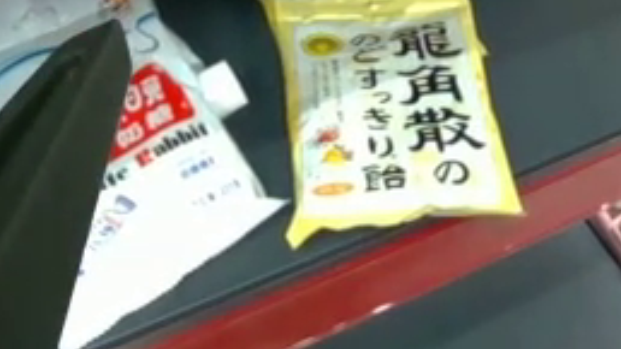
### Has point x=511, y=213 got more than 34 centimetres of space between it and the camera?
yes

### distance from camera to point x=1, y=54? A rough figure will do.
~47 centimetres

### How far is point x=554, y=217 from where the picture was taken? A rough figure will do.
~48 centimetres

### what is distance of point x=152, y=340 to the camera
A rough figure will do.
~42 centimetres

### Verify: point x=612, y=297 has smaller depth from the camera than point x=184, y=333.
no

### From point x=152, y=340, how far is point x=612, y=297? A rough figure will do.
~58 centimetres

